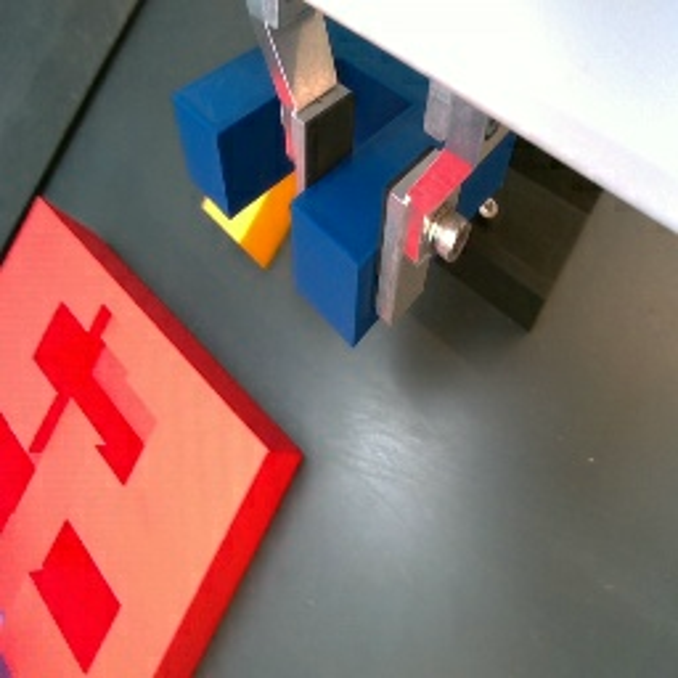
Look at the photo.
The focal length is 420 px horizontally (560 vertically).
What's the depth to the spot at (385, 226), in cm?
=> The depth is 12.6 centimetres.
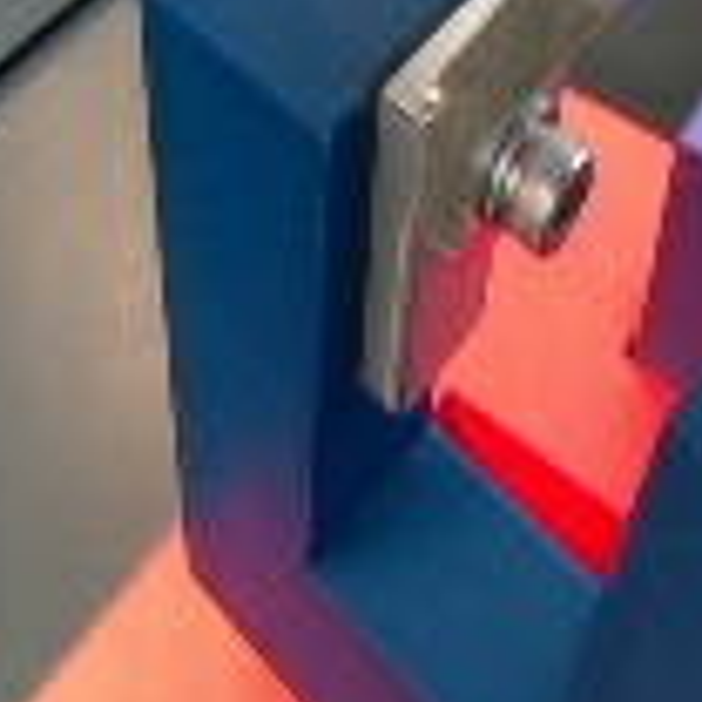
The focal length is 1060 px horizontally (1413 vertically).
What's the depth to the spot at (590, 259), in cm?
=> The depth is 30.2 centimetres.
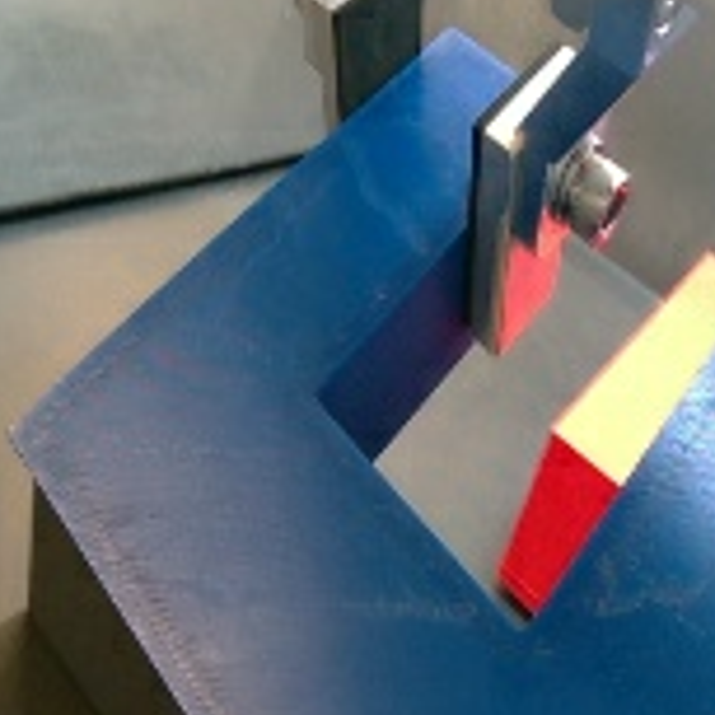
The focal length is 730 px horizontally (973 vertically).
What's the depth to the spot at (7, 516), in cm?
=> The depth is 21.6 centimetres.
